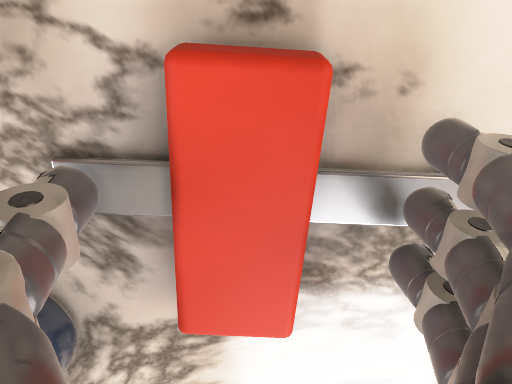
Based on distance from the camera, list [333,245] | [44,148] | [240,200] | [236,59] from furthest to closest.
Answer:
[333,245] → [44,148] → [240,200] → [236,59]

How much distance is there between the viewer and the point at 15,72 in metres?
0.158

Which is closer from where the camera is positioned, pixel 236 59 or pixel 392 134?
pixel 236 59

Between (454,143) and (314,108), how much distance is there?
1.98 inches

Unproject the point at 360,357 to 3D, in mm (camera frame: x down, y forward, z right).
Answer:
(109, 245, 69)

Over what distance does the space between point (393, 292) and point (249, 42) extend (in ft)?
0.524

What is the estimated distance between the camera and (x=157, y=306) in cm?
22.3

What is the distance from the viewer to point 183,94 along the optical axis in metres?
0.132

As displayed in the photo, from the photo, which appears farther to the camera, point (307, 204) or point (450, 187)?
point (450, 187)

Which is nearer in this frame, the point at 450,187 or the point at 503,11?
the point at 503,11

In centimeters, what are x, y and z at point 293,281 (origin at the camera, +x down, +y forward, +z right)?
(4.2, 17.3, 1.7)

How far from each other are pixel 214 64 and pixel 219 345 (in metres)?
0.181

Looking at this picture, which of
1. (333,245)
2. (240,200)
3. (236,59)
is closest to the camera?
(236,59)

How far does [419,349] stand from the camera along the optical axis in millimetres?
241

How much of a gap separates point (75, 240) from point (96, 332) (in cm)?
12.5

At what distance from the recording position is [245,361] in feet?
0.810

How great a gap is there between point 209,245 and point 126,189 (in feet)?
0.168

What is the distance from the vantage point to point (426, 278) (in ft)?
0.507

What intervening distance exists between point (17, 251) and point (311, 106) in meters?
0.103

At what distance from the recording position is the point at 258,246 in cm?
16.3

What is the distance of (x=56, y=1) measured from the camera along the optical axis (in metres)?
0.145

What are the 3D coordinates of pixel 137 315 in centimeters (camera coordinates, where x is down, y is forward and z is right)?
(7.5, 22.7, -7.2)

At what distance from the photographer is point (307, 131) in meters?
0.138
